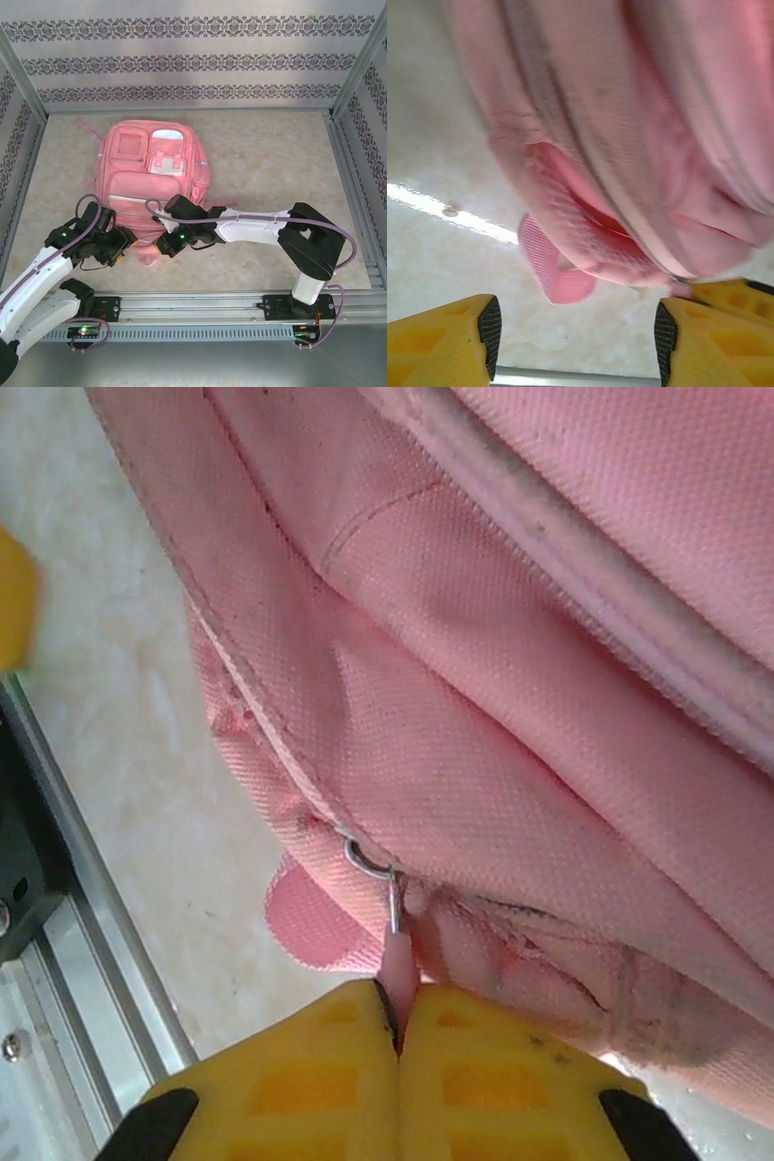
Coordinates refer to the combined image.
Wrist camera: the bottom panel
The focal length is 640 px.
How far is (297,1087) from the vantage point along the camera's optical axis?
0.07 meters

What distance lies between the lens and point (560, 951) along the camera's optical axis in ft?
0.30

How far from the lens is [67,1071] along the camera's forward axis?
0.23 meters

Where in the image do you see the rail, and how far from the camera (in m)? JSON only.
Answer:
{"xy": [76, 921], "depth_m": 0.229}

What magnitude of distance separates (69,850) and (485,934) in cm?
18.9

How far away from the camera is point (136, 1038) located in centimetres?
20.8

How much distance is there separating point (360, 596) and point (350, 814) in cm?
3.4

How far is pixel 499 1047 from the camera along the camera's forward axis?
7.2 cm

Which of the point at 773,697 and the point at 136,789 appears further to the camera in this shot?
the point at 136,789

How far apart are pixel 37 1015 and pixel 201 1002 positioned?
9.2cm

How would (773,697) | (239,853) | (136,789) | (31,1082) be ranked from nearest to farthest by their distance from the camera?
1. (773,697)
2. (239,853)
3. (136,789)
4. (31,1082)

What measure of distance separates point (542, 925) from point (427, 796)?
0.081 feet

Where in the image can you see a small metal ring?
[373, 868]

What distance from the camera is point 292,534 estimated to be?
0.10 metres

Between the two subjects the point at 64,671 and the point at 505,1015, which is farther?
the point at 64,671

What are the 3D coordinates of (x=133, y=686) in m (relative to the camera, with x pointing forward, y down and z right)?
(0.215, -0.030, -0.085)

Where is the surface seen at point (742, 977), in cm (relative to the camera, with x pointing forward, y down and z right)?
(8.1, 2.7, 4.6)

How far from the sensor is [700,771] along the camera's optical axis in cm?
8.6

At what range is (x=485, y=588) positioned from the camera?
0.308 feet
